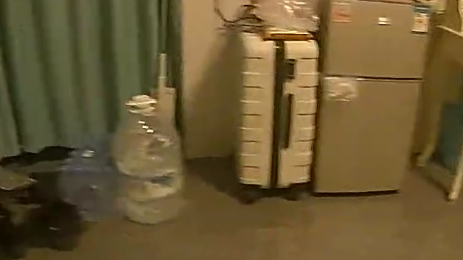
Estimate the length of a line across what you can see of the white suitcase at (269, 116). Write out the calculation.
Actual size ≈ 26.5 cm
Edge pixels: (240, 116), (315, 118)
Size in pixels = √((315 - 240)² + (118 - 116)²) = 75 px
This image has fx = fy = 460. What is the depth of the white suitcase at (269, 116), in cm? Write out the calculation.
Distance = focal length · actual size / size in pixels = 460 · 26.5 / 75 = 162.5 cm
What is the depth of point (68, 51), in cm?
179.5
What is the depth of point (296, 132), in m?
1.61
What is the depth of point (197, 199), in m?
1.74
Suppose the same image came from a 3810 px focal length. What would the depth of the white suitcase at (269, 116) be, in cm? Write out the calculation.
Distance = focal length · actual size / size in pixels = 3810 · 26.5 / 75 = 1346.2 cm
